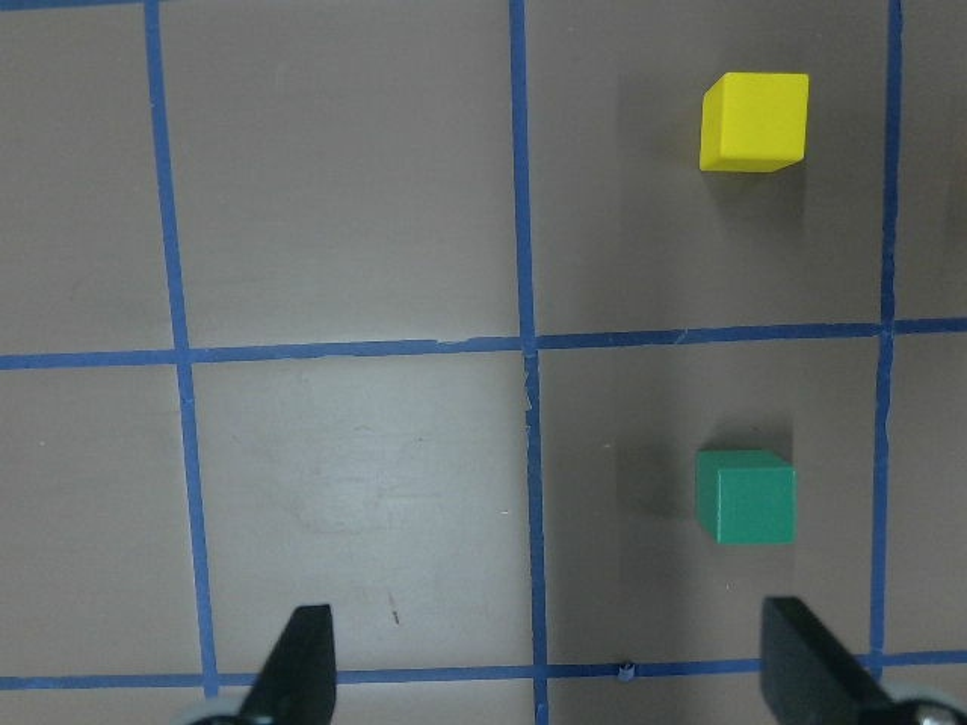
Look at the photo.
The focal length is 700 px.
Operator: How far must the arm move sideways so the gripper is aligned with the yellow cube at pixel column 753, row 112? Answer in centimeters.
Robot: right by 14.5cm
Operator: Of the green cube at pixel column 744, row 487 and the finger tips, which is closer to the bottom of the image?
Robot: the finger tips
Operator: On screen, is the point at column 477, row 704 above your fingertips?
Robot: no
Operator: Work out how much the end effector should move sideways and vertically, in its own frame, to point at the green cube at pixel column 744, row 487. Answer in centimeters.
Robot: right by 15.0cm, down by 5.0cm
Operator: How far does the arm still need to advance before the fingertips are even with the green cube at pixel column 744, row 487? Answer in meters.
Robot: 0.278m
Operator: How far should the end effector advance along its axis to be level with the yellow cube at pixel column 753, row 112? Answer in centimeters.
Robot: 27.2cm
